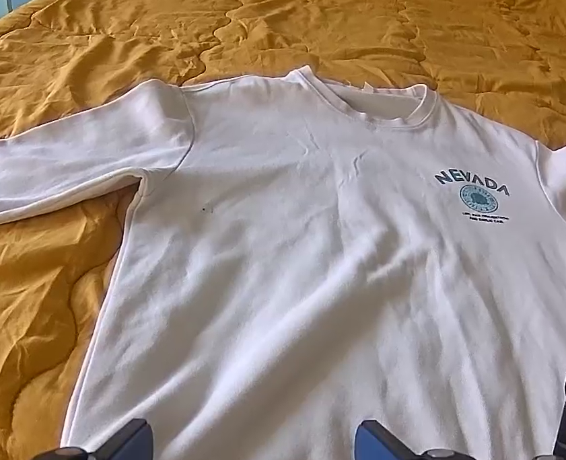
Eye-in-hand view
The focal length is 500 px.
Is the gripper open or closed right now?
Open
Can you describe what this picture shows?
A white sweatshirt with a small chest print lies spread out on a mustard-yellow quilted cover, with the tips of a gripper showing at the bottom edge.
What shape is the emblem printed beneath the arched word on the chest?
The emblem is round.
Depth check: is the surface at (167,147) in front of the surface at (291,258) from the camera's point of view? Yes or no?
no
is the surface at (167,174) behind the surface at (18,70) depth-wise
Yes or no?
no
